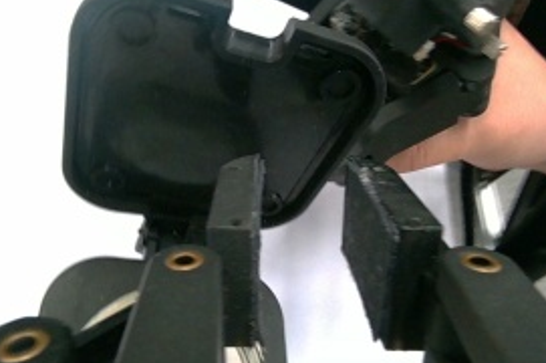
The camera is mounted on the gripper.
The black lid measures 70 mm across.
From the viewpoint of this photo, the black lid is 106 mm away.
